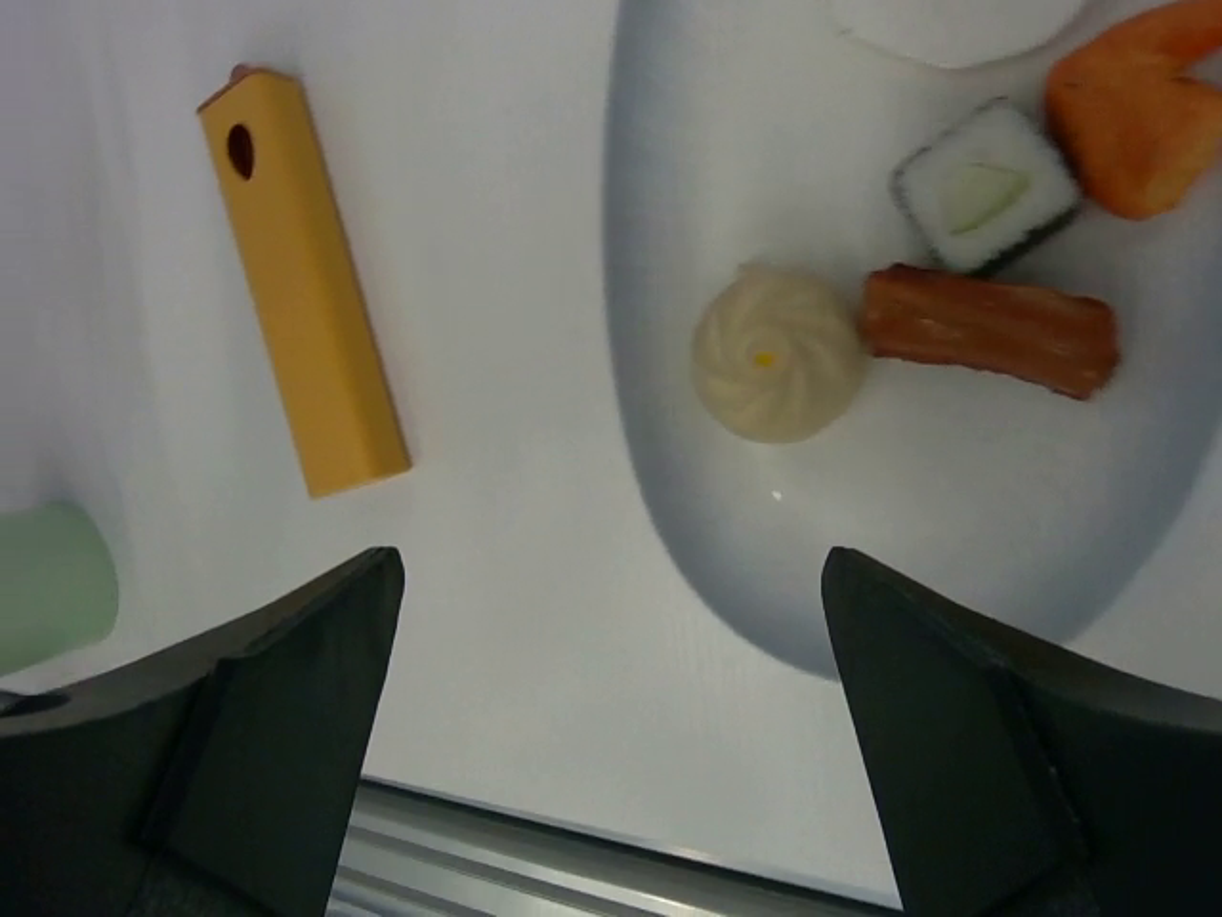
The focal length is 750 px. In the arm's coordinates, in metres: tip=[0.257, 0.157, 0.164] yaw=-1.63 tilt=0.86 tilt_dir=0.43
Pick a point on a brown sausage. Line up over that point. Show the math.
Brown sausage: pixel (988, 331)
Where the gripper would land: (802, 469)
Error right in the image ≈ 0.060 m
Error up in the image ≈ 0.049 m
Image right, in the arm's axes = (cos(yaw), sin(yaw)) = (cos(-1.63), sin(-1.63)) = (-0.059, -0.998)
Image up, in the arm's axes = (-sin(yaw), cos(yaw)) = (0.998, -0.059)
Move = error right × image right + error up × image up = 0.060 × (-0.059, -0.998) + 0.049 × (0.998, -0.059) = (0.045, -0.063) m
New position = tip + move = (0.257, 0.157) + (0.045, -0.063) = (0.302, 0.094) m
Distance to move = √(0.045² + (-0.063)²) = 0.077 m
Lined up before moving (within 0.02 m)? 0.077 ≥ 0.02, so no
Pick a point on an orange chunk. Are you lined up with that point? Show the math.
Orange chunk: pixel (1138, 104)
Where the gripper would land: (802, 469)
Error right in the image ≈ 0.094 m
Error up in the image ≈ 0.107 m
Image right, in the arm's axes = (cos(yaw), sin(yaw)) = (cos(-1.63), sin(-1.63)) = (-0.059, -0.998)
Image up, in the arm's axes = (-sin(yaw), cos(yaw)) = (0.998, -0.059)
Move = error right × image right + error up × image up = 0.094 × (-0.059, -0.998) + 0.107 × (0.998, -0.059) = (0.101, -0.100) m
New position = tip + move = (0.257, 0.157) + (0.101, -0.100) = (0.358, 0.057) m
Distance to move = √(0.101² + (-0.100)²) = 0.142 m
Lined up (within 0.02 m)? 0.142 ≥ 0.02, so no
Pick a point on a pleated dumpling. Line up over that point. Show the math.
Pleated dumpling: pixel (778, 356)
Where the gripper would land: (802, 469)
Error right in the image ≈ 0.001 m
Error up in the image ≈ 0.041 m
Image right, in the arm's axes = (cos(yaw), sin(yaw)) = (cos(-1.63), sin(-1.63)) = (-0.059, -0.998)
Image up, in the arm's axes = (-sin(yaw), cos(yaw)) = (0.998, -0.059)
Move = error right × image right + error up × image up = 0.001 × (-0.059, -0.998) + 0.041 × (0.998, -0.059) = (0.041, -0.003) m
New position = tip + move = (0.257, 0.157) + (0.041, -0.003) = (0.298, 0.154) m
Distance to move = √(0.041² + (-0.003)²) = 0.041 m
Lined up before moving (within 0.02 m)? 0.041 ≥ 0.02, so no
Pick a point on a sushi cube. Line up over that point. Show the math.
Sushi cube: pixel (991, 186)
Where the gripper would land: (802, 469)
Error right in the image ≈ 0.060 m
Error up in the image ≈ 0.091 m
Image right, in the arm's axes = (cos(yaw), sin(yaw)) = (cos(-1.63), sin(-1.63)) = (-0.059, -0.998)
Image up, in the arm's axes = (-sin(yaw), cos(yaw)) = (0.998, -0.059)
Move = error right × image right + error up × image up = 0.060 × (-0.059, -0.998) + 0.091 × (0.998, -0.059) = (0.087, -0.065) m
New position = tip + move = (0.257, 0.157) + (0.087, -0.065) = (0.344, 0.092) m
Distance to move = √(0.087² + (-0.065)²) = 0.109 m
Lined up before moving (within 0.02 m)? 0.109 ≥ 0.02, so no
